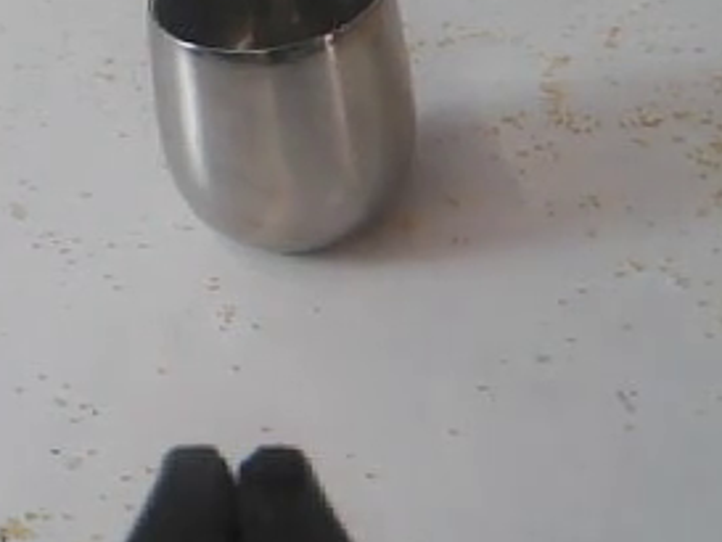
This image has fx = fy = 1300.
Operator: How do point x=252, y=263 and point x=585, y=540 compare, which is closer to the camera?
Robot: point x=585, y=540
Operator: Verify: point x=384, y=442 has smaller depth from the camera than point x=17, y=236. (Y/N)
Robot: Y
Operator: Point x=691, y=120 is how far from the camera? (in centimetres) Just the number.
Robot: 40.9
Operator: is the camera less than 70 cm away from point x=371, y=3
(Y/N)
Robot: Y
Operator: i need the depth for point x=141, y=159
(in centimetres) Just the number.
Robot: 41.9
